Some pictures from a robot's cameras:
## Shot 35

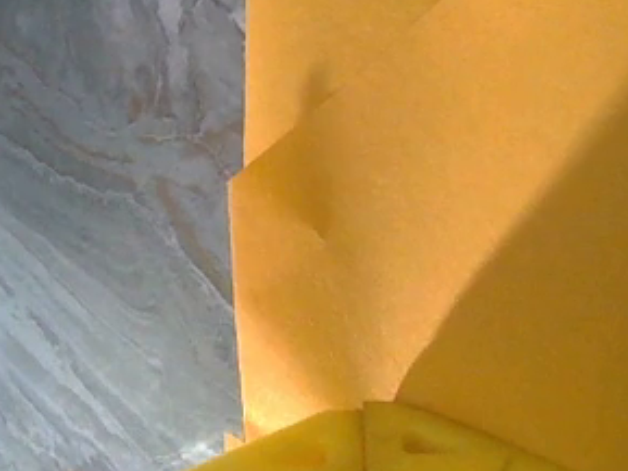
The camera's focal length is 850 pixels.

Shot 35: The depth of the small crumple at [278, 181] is 95 millimeters.
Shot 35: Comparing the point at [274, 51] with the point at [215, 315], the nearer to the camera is the point at [274, 51].
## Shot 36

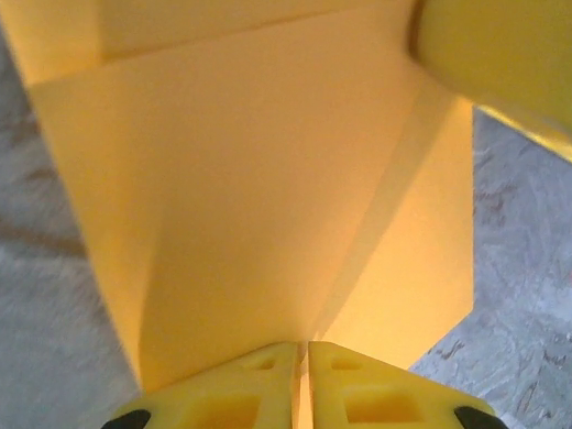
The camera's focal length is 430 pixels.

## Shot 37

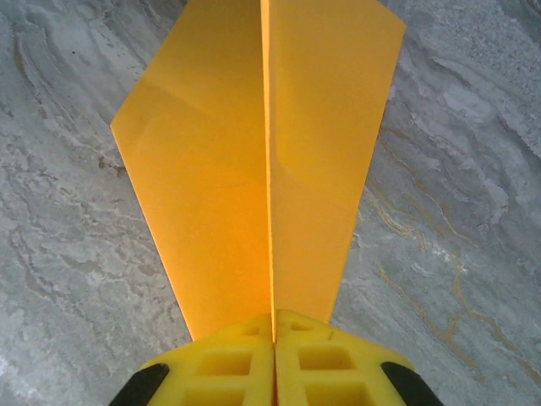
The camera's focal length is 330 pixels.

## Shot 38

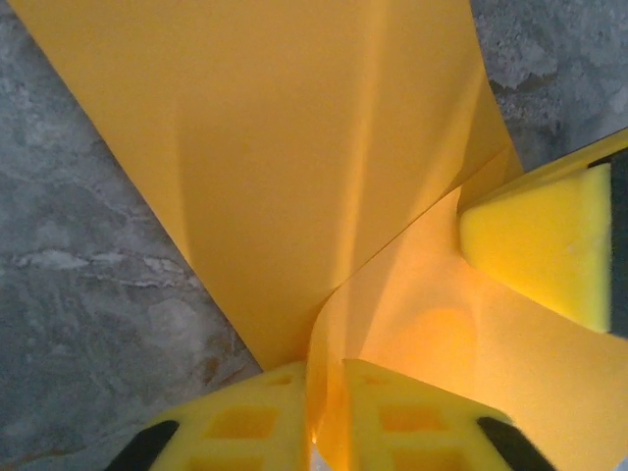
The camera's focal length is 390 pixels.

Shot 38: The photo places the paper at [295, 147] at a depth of 89 millimeters.
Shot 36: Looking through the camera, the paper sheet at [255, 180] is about 76 millimeters away.
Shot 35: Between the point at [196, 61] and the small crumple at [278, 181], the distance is 21 millimeters.
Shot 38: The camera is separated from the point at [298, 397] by 71 millimeters.
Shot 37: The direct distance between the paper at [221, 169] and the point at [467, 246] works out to 97 millimeters.
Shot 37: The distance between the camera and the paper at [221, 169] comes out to 123 millimeters.
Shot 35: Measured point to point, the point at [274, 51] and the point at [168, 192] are 35 millimeters apart.
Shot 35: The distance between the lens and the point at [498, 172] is 71 millimeters.
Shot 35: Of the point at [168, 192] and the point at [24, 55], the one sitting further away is the point at [24, 55].
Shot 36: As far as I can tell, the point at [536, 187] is 149 millimeters from the camera.
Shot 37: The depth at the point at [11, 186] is 113 millimeters.
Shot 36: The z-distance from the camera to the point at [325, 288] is 93 millimeters.
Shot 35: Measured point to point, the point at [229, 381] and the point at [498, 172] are 63 millimeters apart.
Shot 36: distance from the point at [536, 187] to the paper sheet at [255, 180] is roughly 119 millimeters
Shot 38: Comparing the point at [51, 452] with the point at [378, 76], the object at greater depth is the point at [378, 76].
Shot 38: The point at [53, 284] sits 71 millimeters from the camera.
